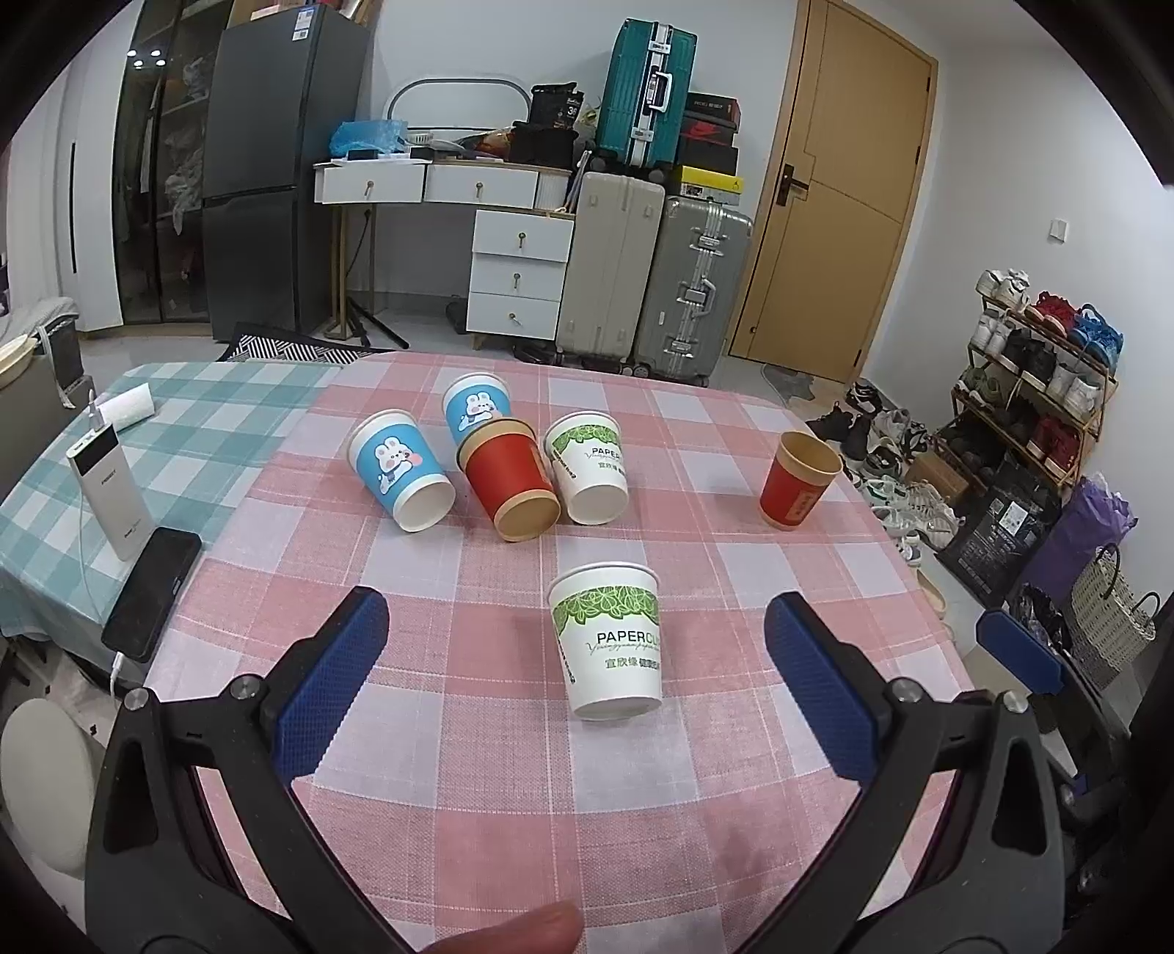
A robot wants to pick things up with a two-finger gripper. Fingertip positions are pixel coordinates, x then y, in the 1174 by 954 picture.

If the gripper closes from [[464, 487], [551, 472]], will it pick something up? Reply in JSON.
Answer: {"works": true}

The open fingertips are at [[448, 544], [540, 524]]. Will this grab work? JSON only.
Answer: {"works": false, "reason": "finger_hits_object"}

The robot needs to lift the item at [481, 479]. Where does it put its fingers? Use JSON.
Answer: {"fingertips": [[464, 485], [552, 474]]}

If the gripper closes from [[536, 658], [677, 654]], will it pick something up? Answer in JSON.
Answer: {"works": true}

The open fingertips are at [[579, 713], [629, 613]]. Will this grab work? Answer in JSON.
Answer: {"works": false, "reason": "finger_hits_object"}

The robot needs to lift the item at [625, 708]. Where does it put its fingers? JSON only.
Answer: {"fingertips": [[539, 646], [669, 647]]}

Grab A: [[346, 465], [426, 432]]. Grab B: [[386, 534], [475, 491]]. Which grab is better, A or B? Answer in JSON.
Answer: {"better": "A", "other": "slips"}

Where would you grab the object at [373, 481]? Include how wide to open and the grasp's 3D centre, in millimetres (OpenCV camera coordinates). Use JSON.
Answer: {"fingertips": [[357, 484], [440, 457]], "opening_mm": 77, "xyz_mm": [-143, 8, 352]}

